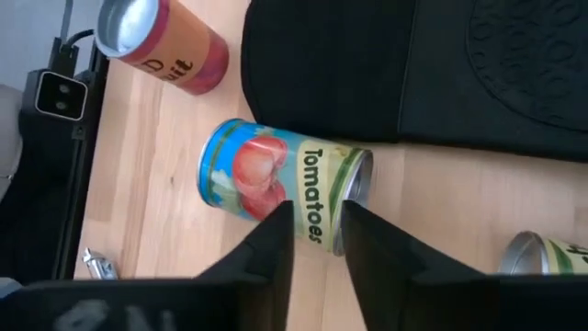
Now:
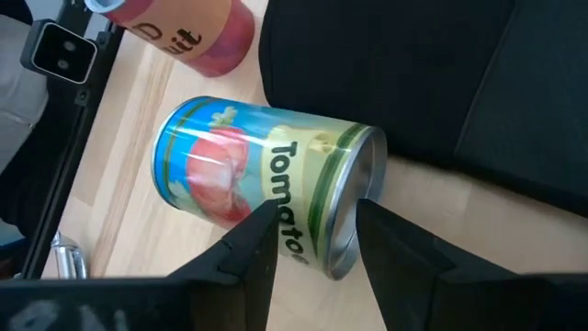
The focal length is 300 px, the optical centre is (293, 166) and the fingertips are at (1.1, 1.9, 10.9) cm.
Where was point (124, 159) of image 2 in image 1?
[132, 180]
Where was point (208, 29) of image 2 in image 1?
[196, 57]
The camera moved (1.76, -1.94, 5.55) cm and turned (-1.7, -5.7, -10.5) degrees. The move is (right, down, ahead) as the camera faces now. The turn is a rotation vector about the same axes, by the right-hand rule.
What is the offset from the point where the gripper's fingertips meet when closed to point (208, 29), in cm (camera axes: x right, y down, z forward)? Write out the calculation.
Same point in image 1: (196, 57)
Lens distortion: small
With the camera's turn undone = (196, 57) rotated by (1.7, 5.7, 10.5) degrees = (249, 36)
Parallax in x = 249 - 208 = 41 px
Pixels from centre = 249 - 293 = -44 px
Depth = (focal length · move right - pixels from centre · move ahead) / parallax = (300 · 1.76 - (-44) · 5.55) / 41 = (528 - (-244.2)) / 41 = 772.2 / 41 = 18.8 cm
Right of the camera = (x - centre x) · depth / focal length = (208 - 293) · 18.8 / 300 = -5.3 cm
Down from the camera = (y - centre y) · depth / focal length = (29 - 166) · 18.8 / 300 = -8.6 cm
From the fingertips = (right, down, depth) - fingertips = (-5.3, -8.6, 18.8) - (1.1, 1.9, 10.9) = (-6.4, -10.5, 7.9) cm
Would the fingertips close on that exact spot? no
